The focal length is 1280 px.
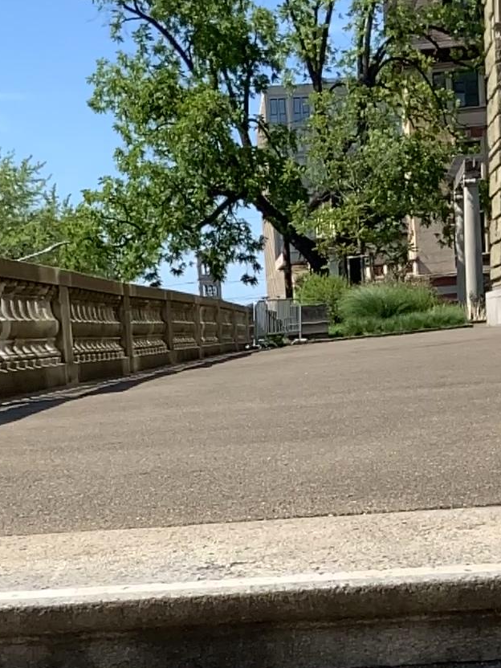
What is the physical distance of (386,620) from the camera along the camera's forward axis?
1.85 m

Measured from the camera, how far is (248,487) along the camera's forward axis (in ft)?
8.81

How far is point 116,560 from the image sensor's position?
202cm

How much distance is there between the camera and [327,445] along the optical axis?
10.5 ft
